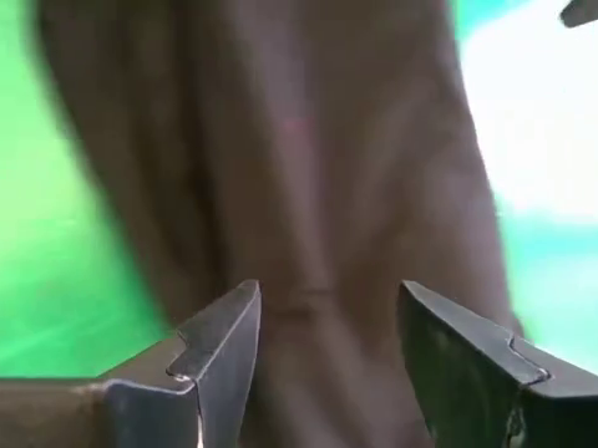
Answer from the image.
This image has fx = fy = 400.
Measured from the camera, point (236, 332) is 0.08m away.
The estimated depth of point (180, 198) from the camera is 0.16m.
From the lens, point (264, 187) is about 0.17m away.
Seen from the camera, point (64, 79) lies at a depth of 0.15m.
Seen from the camera, point (75, 151) lies at a depth of 0.15m.
